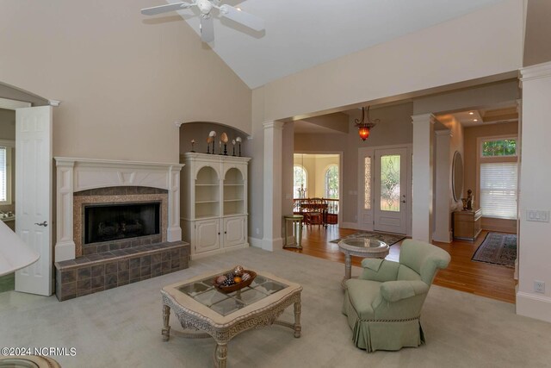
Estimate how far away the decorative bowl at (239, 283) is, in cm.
247.7
